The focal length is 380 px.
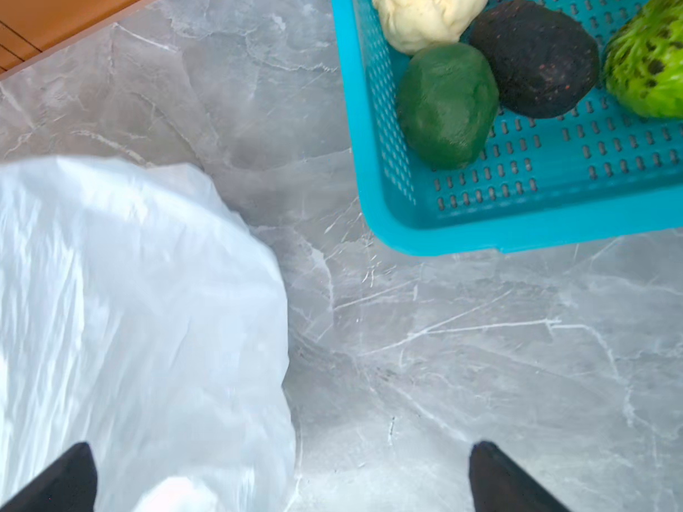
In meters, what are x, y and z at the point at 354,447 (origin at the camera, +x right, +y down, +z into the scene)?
(0.007, 0.137, 0.295)

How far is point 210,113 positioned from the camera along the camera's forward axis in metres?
0.372

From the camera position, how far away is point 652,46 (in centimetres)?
24.5

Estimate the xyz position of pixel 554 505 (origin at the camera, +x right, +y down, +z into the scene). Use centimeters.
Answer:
(3.8, 4.3, 7.8)

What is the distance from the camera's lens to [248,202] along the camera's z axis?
1.138 ft

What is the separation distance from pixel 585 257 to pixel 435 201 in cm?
10.4

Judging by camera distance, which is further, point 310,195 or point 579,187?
point 310,195

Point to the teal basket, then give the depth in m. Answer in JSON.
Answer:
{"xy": [512, 236], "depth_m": 0.198}

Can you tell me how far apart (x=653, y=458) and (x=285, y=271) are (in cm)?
26.6

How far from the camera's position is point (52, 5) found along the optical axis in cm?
42.3

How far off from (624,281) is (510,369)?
0.091 m

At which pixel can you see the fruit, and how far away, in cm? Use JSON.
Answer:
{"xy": [535, 57], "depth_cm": 26.1}

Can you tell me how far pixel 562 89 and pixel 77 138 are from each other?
1.573 ft

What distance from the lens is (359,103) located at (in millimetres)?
224

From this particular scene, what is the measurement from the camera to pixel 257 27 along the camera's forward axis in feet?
1.239

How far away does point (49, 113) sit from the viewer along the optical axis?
1.390 ft

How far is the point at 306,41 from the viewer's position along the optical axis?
362 millimetres

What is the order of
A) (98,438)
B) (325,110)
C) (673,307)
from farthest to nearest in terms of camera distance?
(325,110) > (673,307) > (98,438)

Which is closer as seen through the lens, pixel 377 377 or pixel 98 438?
pixel 98 438
